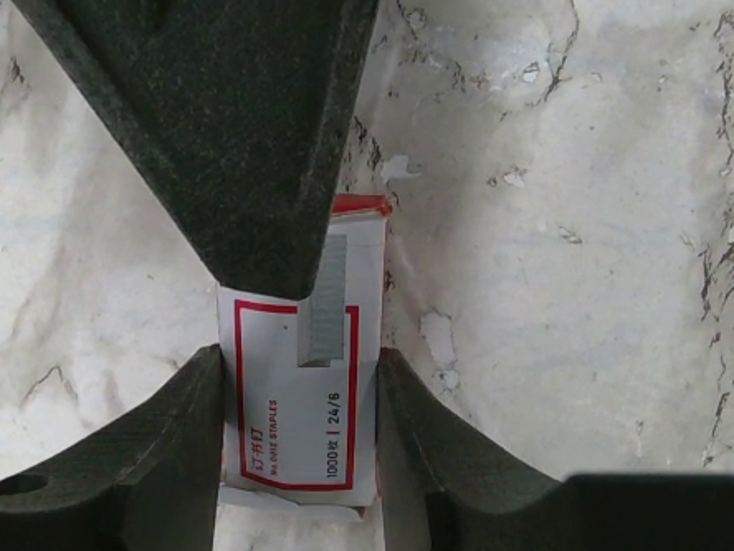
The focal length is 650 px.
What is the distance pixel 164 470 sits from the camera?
85 millimetres

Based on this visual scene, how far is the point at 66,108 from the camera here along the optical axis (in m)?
0.173

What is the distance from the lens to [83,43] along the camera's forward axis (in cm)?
7.0

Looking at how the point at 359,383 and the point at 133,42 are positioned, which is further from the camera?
the point at 359,383

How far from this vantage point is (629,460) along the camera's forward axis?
0.491 feet

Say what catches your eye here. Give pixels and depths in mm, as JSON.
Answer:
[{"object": "staple box", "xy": [293, 447], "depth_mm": 140}]

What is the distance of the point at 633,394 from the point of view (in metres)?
0.149

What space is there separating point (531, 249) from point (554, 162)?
2.0 cm

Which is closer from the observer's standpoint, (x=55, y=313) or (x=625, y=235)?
(x=625, y=235)

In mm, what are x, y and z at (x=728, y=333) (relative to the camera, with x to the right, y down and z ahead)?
(79, 13, 145)

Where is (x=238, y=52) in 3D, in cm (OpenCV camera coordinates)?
(-1.4, -2.5, 7.2)

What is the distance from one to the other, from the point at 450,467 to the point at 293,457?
6.6cm

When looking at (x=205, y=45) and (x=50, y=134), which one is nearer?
(x=205, y=45)

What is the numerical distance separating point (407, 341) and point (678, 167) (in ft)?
0.237

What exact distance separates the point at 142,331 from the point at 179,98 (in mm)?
110

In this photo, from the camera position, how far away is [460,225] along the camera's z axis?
0.509 feet

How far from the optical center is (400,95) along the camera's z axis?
15.7 centimetres

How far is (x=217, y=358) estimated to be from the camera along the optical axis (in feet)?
0.448
